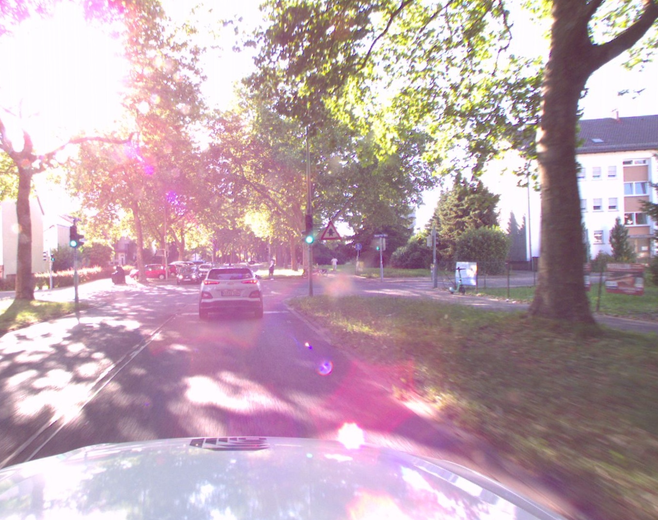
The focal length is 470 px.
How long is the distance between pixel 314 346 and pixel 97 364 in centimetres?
380

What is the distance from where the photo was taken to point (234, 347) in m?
8.33

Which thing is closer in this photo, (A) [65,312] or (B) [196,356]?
(B) [196,356]

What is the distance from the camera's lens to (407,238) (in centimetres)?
7598

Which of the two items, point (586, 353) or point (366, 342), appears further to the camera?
point (366, 342)

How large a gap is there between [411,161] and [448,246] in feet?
50.6

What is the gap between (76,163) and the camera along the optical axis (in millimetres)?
22825

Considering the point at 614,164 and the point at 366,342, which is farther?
the point at 614,164

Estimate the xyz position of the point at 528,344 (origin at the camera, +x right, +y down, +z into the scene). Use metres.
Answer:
(2.80, 1.24, 7.85)

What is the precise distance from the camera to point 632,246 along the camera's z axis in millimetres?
46341

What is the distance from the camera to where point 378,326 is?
1012 cm

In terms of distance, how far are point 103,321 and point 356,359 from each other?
26.6 ft

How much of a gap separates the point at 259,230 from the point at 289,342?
58.8 meters

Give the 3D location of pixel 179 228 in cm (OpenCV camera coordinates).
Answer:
(-1885, -385, 5557)

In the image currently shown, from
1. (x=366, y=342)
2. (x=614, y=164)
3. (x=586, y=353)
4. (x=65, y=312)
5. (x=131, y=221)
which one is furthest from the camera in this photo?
(x=614, y=164)

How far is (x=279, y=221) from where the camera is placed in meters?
61.0

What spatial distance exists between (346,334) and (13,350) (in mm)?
6327

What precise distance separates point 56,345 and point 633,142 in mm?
50749

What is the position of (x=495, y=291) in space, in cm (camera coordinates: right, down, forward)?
(725, 144, 2407)

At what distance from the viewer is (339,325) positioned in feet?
34.1

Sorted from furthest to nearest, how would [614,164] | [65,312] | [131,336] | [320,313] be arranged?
[614,164] > [65,312] > [320,313] > [131,336]

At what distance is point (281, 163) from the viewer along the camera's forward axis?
32.7 metres

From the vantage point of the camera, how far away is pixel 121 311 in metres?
14.9
